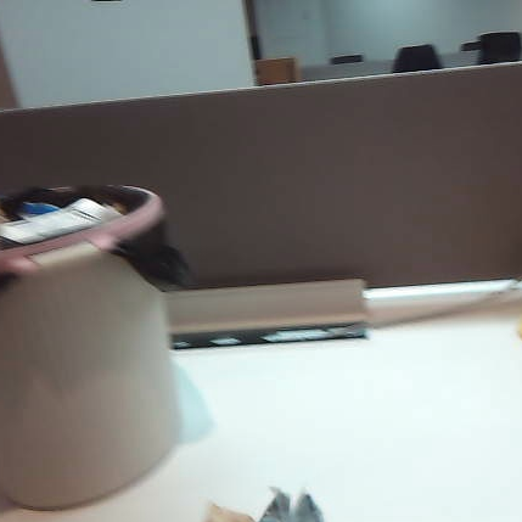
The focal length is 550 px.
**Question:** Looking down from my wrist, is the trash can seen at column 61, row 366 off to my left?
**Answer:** Yep

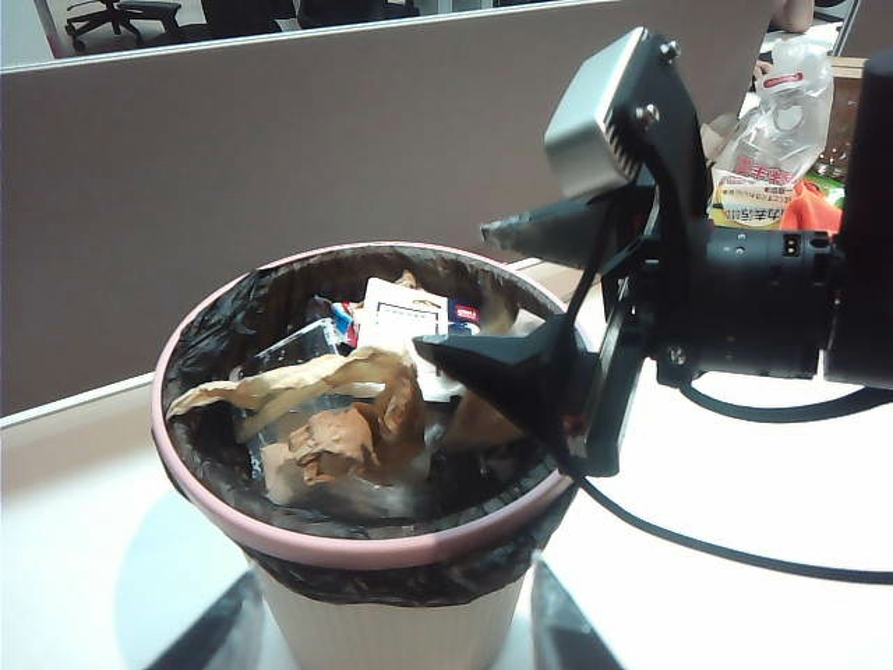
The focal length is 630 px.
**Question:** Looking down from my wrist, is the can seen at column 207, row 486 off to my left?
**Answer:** Yep

